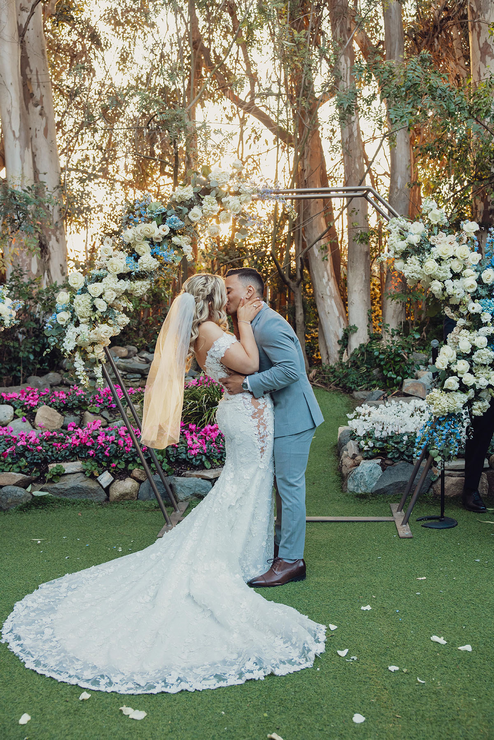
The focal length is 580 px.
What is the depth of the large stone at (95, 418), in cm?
660.5
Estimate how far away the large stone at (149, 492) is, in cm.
536.7
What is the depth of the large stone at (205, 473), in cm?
535.2
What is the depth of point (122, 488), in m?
5.352
